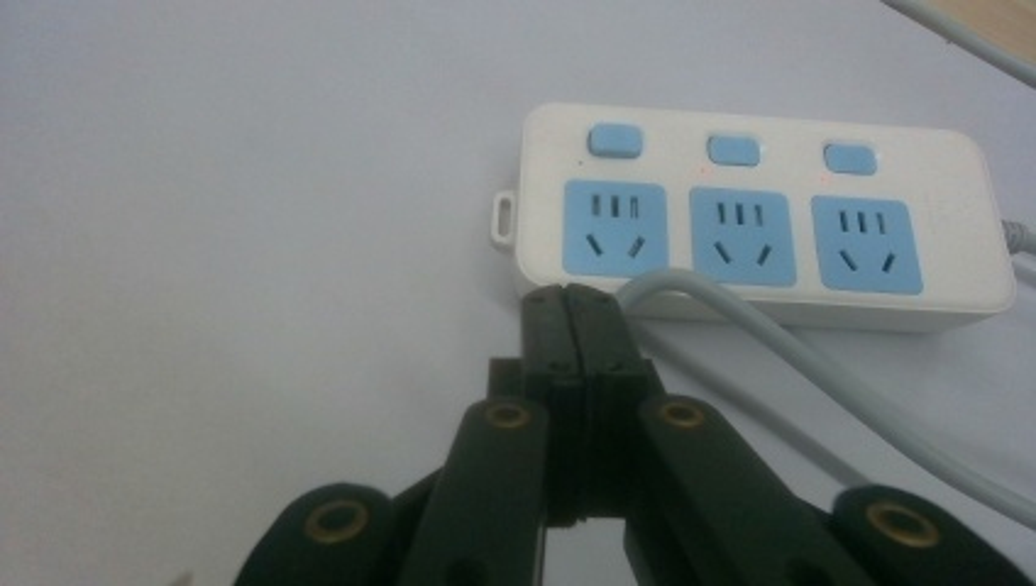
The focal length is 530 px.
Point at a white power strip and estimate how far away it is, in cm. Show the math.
Position in the image: (836, 216)
Opposite edges: (496, 200), (1003, 237)
Apparent size = sqrt((1003 - 496)^2 + (237 - 200)^2) = 508 px
Physical size: about 17.5 cm
Depth = focal length * physical size / apparent size = 530 * 17.5 / 508 = 18.3 cm
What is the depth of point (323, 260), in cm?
19.8
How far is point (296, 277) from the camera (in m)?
0.20
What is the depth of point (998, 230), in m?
0.18
